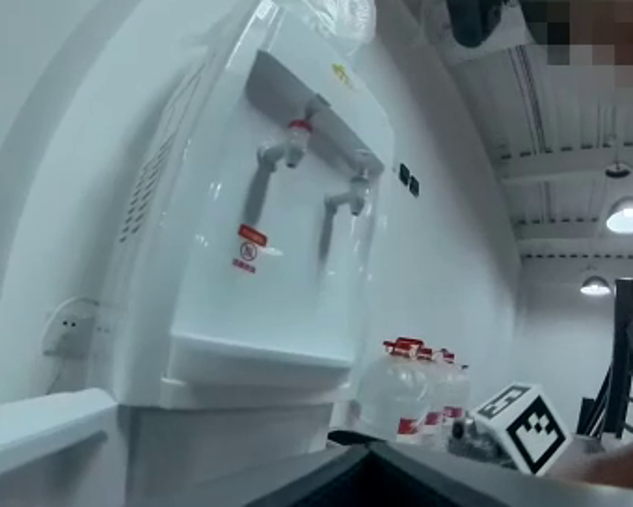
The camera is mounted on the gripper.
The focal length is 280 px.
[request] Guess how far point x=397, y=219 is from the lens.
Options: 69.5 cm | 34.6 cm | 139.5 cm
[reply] 139.5 cm
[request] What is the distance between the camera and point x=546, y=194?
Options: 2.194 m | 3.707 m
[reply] 3.707 m
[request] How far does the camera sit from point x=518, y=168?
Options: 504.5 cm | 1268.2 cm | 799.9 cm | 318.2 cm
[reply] 318.2 cm
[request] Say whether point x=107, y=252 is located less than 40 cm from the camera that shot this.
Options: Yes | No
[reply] No
